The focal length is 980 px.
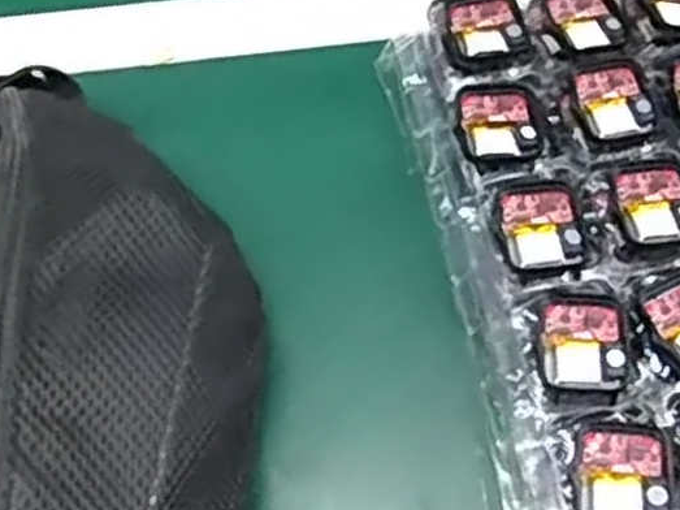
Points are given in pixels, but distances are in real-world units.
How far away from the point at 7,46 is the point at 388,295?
23.9 centimetres

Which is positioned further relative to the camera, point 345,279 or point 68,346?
point 345,279

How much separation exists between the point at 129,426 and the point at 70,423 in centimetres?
1.9

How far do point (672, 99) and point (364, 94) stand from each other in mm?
151

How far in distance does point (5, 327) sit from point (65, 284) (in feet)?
0.086

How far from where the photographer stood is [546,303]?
0.399 metres

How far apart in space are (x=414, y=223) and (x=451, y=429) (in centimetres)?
10.1

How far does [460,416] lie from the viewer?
0.425m

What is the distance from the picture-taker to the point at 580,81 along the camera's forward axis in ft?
1.456

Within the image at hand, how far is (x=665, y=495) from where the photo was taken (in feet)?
1.163

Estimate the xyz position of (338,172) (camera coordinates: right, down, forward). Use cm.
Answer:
(0.0, -4.0, 48.0)

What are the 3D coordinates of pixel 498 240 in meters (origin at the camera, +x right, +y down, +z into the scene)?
(0.068, -0.006, 0.413)

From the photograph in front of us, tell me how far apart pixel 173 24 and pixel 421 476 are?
27.2cm

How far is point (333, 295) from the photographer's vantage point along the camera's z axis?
463 millimetres

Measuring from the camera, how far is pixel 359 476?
0.426 meters

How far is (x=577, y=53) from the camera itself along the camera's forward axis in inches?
17.88

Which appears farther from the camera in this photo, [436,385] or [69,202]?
[436,385]

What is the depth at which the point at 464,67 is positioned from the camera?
0.455 m

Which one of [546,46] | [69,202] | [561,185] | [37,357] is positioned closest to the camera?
[37,357]

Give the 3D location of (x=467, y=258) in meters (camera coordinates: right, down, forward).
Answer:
(0.055, 0.002, 0.421)

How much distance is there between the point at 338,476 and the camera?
0.427 m

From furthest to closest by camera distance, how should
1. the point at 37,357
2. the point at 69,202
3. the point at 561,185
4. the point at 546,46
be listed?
the point at 546,46 → the point at 561,185 → the point at 69,202 → the point at 37,357

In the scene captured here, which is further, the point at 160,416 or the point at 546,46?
the point at 546,46
